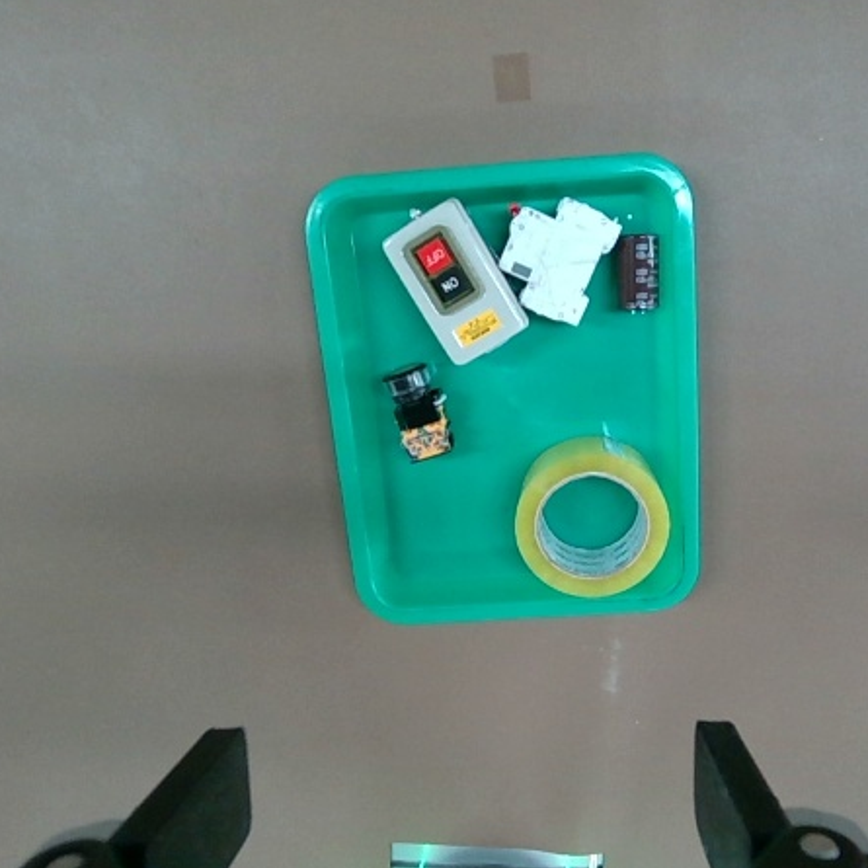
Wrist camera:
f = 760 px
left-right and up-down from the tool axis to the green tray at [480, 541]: left by 2.4 cm / down by 4.6 cm
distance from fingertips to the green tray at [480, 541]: 43.7 cm
